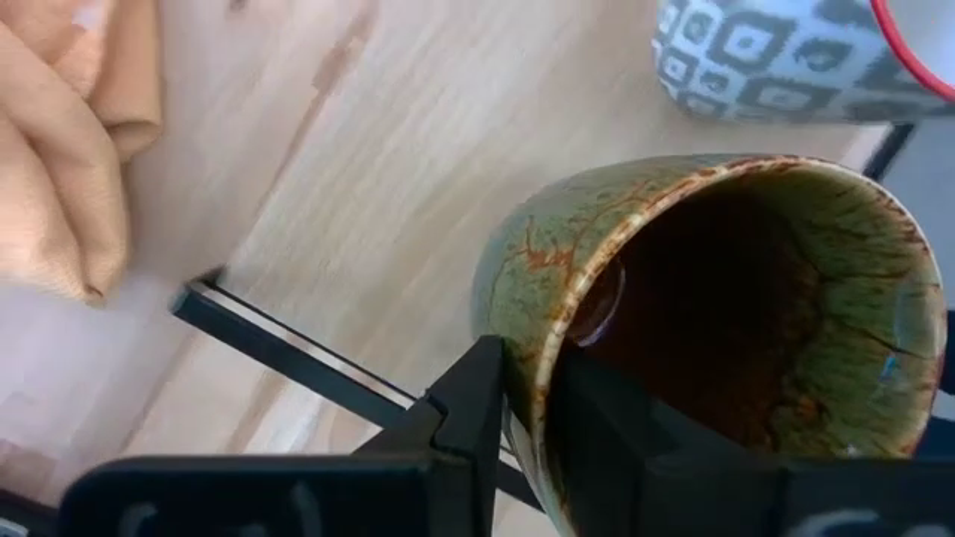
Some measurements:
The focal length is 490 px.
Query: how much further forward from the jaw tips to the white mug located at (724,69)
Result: Around 7.3 centimetres forward.
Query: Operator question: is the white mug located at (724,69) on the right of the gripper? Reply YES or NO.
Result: YES.
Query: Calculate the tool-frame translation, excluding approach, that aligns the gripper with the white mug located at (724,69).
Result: You'd move 6.9 centimetres right and 6.5 centimetres up.
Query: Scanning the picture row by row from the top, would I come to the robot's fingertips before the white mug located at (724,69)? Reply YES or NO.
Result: NO.
